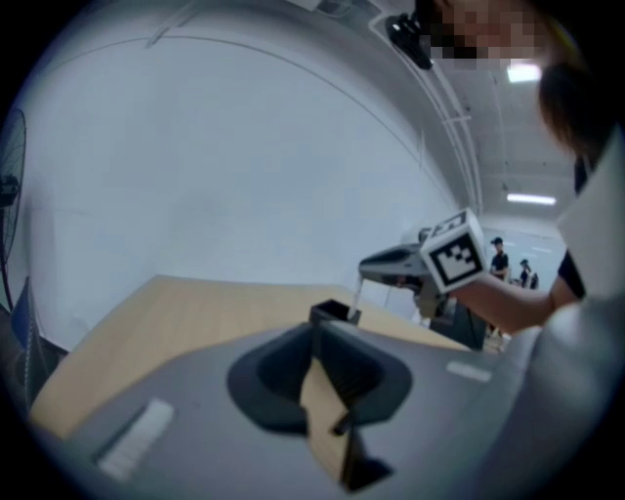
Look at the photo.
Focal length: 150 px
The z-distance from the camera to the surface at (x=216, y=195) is 524mm.
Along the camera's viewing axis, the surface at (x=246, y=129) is 522mm out.
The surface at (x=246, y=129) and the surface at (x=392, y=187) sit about 1097mm from each other.
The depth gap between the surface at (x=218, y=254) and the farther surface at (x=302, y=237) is 189mm.
